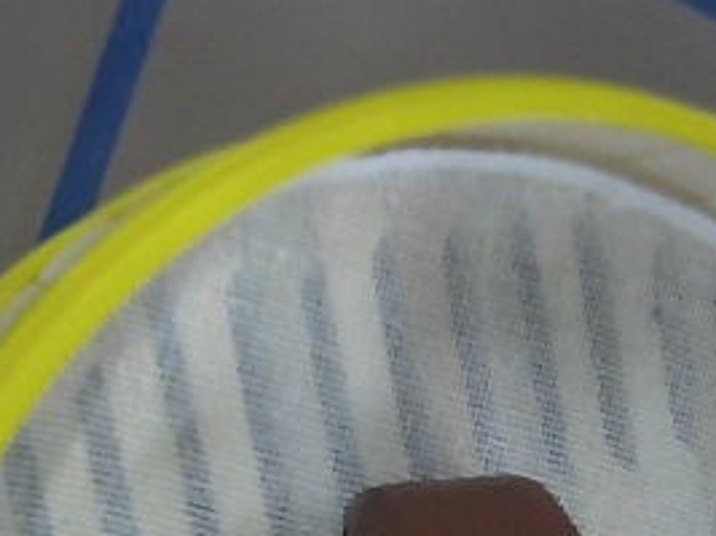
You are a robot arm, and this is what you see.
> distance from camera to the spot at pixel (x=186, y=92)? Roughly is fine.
Around 30 centimeters.
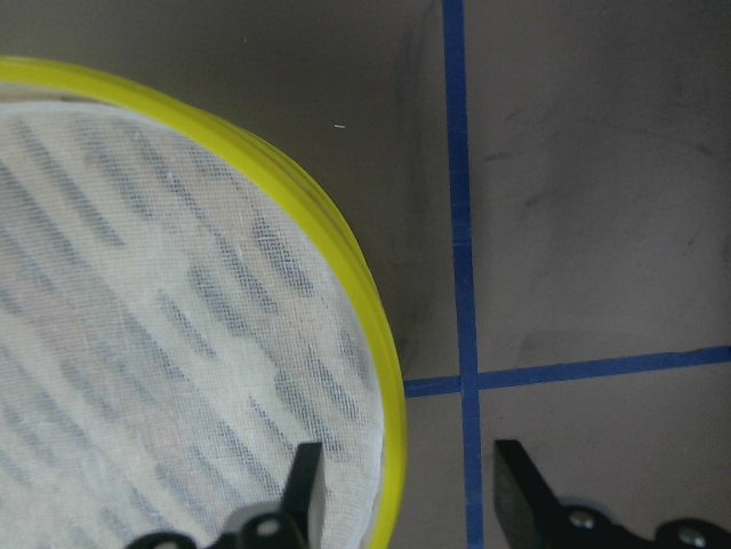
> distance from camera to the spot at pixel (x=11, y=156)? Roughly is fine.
Around 16 centimeters.
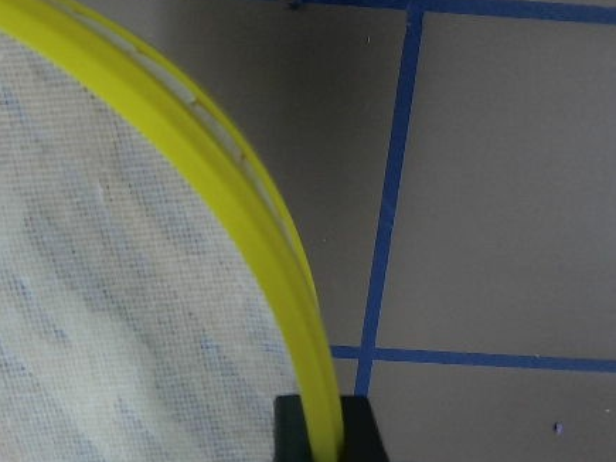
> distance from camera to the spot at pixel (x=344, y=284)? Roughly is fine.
Around 45 centimeters.
